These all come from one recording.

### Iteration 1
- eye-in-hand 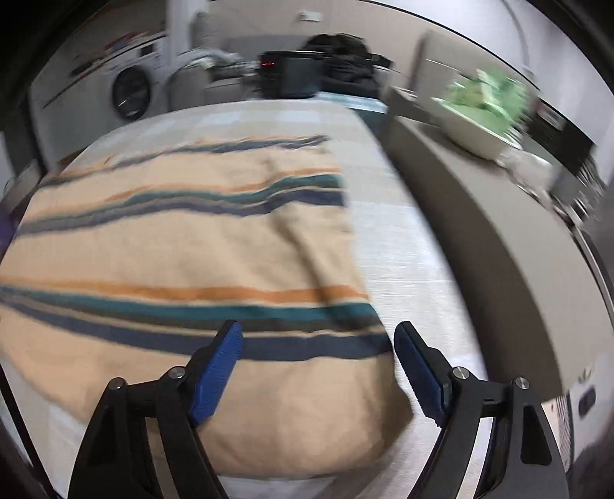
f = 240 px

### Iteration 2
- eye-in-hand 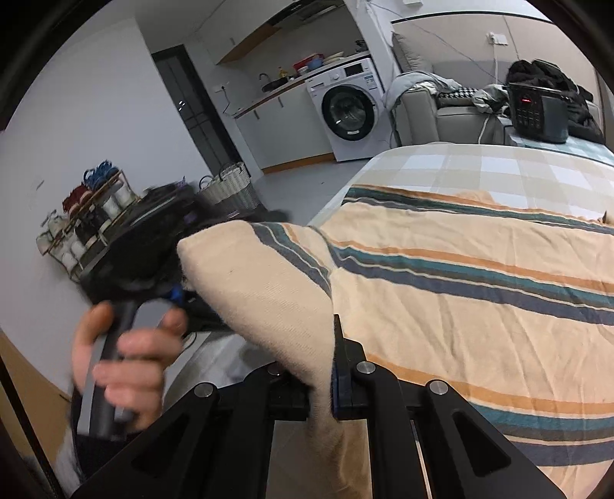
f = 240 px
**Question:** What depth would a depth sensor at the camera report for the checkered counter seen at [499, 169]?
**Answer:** Depth: 28.0 cm.

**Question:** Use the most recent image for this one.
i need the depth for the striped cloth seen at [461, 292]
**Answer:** It's roughly 15.6 cm from the lens.

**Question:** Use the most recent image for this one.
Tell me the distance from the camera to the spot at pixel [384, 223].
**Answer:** Around 24.9 cm.

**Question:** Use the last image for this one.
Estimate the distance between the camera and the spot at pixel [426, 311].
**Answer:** Estimated at 15.8 cm.

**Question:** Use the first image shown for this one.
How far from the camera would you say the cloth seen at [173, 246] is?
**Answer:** Somewhere near 15.6 cm.

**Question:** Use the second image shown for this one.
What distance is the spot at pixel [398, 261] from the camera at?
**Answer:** 19.8 cm or so.

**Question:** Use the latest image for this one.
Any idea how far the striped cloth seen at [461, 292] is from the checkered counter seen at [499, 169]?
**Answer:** Best guess: 29.2 cm.

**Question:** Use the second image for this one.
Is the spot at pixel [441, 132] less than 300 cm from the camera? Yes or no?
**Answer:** Yes.

